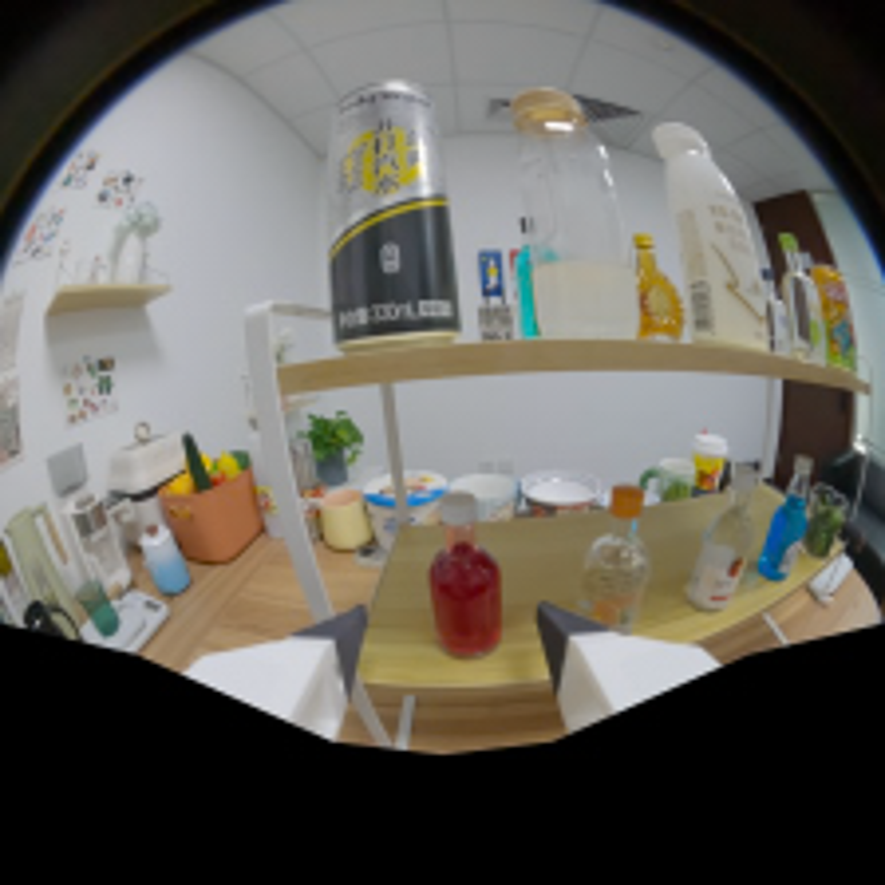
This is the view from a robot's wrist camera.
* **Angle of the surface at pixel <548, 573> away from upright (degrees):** 90
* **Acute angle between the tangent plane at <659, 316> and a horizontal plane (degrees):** 90
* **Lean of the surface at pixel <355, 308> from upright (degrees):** 0
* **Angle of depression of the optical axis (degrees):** 15
